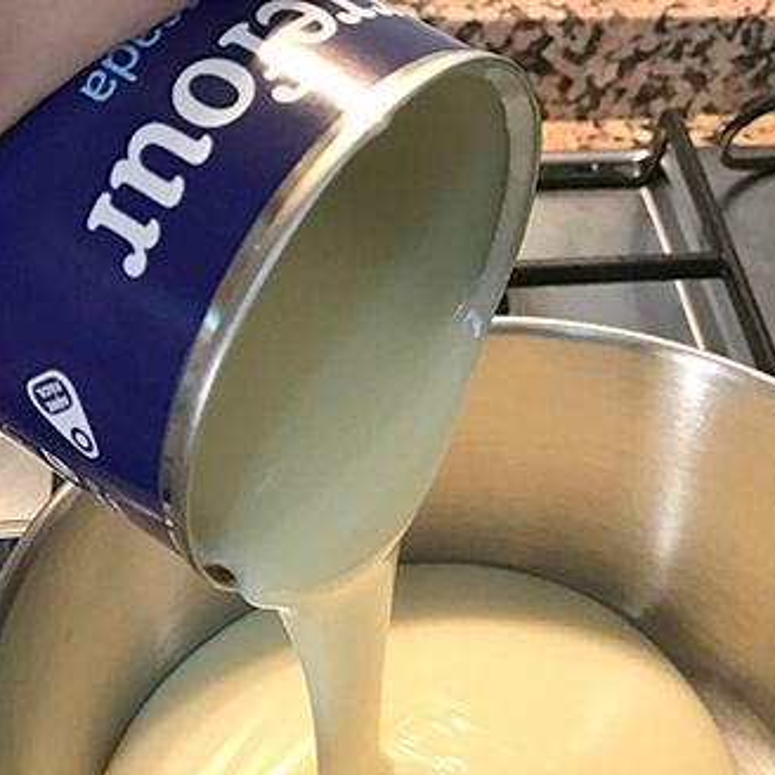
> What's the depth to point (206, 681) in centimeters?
49.2 cm
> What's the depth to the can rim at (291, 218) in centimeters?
29.3 cm
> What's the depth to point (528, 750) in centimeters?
48.4 cm
